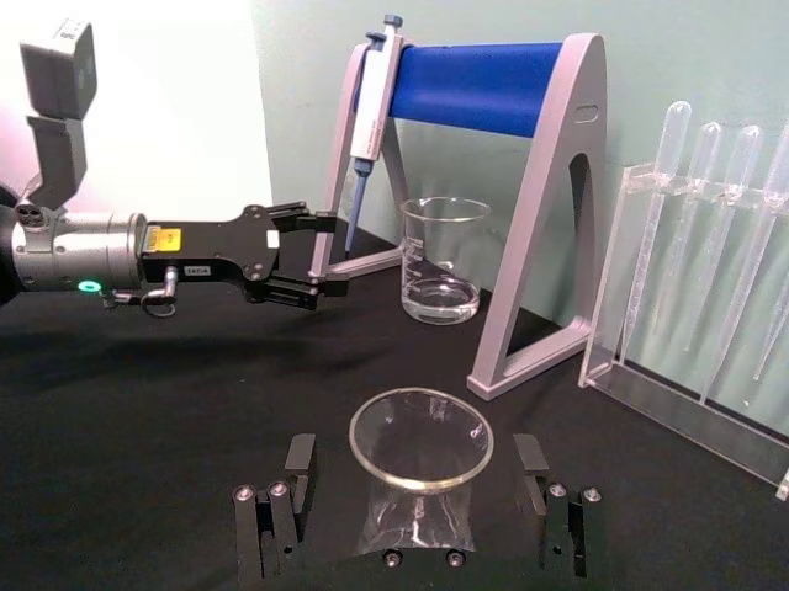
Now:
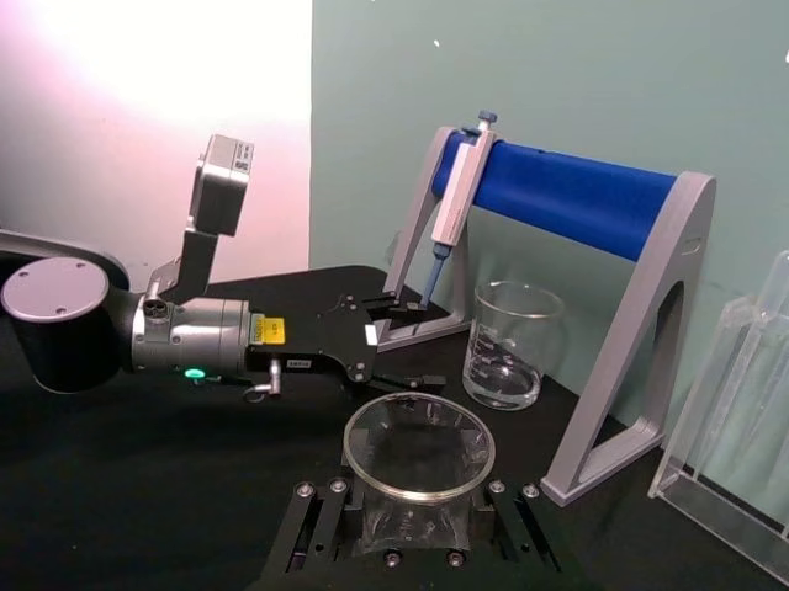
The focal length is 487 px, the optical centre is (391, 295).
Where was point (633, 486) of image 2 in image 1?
[563, 378]
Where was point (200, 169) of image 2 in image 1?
[21, 42]
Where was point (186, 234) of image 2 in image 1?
[32, 120]
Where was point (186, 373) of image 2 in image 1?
[80, 286]
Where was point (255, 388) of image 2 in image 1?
[149, 294]
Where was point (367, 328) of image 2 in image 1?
[270, 233]
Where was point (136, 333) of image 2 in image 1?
[16, 244]
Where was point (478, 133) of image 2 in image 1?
[384, 38]
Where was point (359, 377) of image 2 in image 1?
[256, 276]
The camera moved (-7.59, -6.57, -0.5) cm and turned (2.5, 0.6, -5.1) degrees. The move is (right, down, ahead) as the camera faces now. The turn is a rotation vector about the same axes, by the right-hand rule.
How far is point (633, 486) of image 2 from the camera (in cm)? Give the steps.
Same point in image 1: (563, 378)
Lens distortion: small
Corrected for the turn = (563, 378) rotated by (-2.5, -0.6, 5.1) degrees = (550, 415)
Parallax in x = 550 - 633 = -83 px
Pixels from centre = 550 - 391 = 159 px
Depth = (focal length × move right - pixels from centre × move ahead) / parallax = (487 × (-7.59) - 159 × (-0.5)) / (-83) = (-3696.33 - (-79.5)) / (-83) = -3616.83 / (-83) = 43.6 cm
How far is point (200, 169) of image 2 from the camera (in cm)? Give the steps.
Same point in image 1: (21, 42)
Lens distortion: small
Corrected for the turn = (21, 42) rotated by (-2.5, -0.6, 5.1) degrees = (44, 35)
Parallax in x = 44 - 200 = -156 px
Pixels from centre = 44 - 391 = -347 px
Depth = (focal length × move right - pixels from centre × move ahead) / parallax = (487 × (-7.59) - (-347) × (-0.5)) / (-156) = (-3696.33 - 173.5) / (-156) = -3869.83 / (-156) = 24.8 cm
